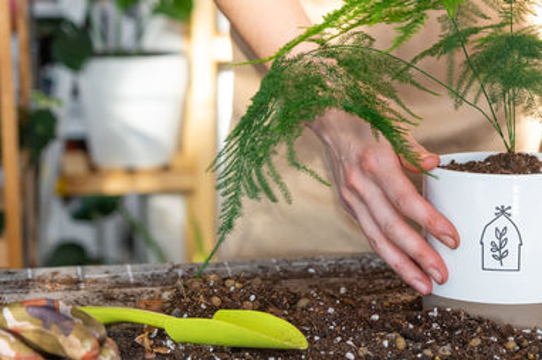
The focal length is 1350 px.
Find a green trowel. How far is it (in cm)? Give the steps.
Pixel: (210, 329)
Edges: (83, 309), (304, 338)
Apparent span = sqrt((304 - 83)^2 + (338 - 309)^2) = 223 px
True span: about 17.8 cm
Distance = focal length * true span / apparent span = 1350 * 17.8 / 223 = 107.8 cm
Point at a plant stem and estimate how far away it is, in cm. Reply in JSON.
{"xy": [512, 94], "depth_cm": 116.3}
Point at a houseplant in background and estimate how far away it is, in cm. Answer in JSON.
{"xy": [125, 67], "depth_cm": 245.6}
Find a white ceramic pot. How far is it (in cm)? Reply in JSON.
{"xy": [511, 243], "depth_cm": 108.9}
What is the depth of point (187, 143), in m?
2.665
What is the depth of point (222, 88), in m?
2.602
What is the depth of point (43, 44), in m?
2.763
